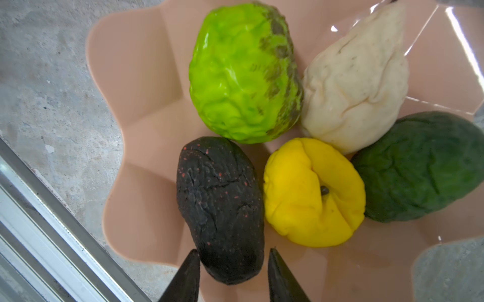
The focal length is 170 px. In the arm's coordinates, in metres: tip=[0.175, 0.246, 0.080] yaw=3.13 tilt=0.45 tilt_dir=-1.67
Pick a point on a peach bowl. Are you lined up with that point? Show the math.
Peach bowl: pixel (140, 42)
Spot straight below the gripper: (231, 259)
Offset right in the image ≈ -0.052 m
Offset up in the image ≈ 0.116 m
Image right, in the arm's axes = (cos(yaw), sin(yaw)) = (cos(3.13), sin(3.13)) = (-1.000, 0.012)
Image up, in the arm's axes = (-sin(yaw), cos(yaw)) = (-0.012, -1.000)
Move = offset right · image right + offset up · image up = -0.052 · (-1.000, 0.012) + 0.116 · (-0.012, -1.000) = (0.051, -0.117) m
Goal = tip + move = (0.175, 0.246) + (0.051, -0.117) = (0.226, 0.129) m
Distance to move = √(0.051² + (-0.117)²) = 0.128 m
Lined up (within 0.02 m)? 0.128 ≥ 0.02, so no
